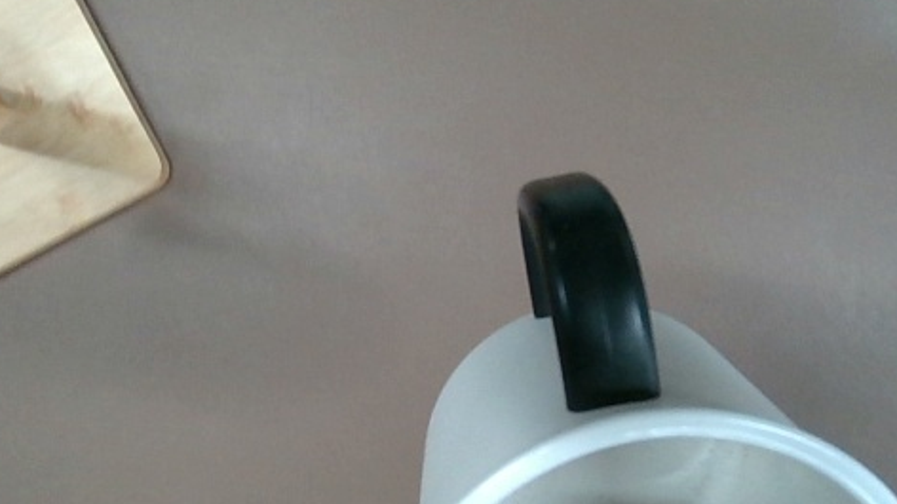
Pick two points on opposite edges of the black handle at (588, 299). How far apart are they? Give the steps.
Real size ≈ 4.1 cm
Edge pixels: (564, 176), (610, 404)
Size in the image = √((610 − 564)² + (404 − 176)²) = 233 px
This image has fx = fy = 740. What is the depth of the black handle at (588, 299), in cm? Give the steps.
Distance from the camera = focal length × real size / size in the image = 740 × 4.1 / 233 = 13.0 cm
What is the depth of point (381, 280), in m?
0.449
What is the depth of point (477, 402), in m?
0.157
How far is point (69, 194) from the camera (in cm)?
44.1
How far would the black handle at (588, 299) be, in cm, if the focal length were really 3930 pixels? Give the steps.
Distance from the camera = focal length × real size / size in the image = 3930 × 4.1 / 233 = 69.2 cm
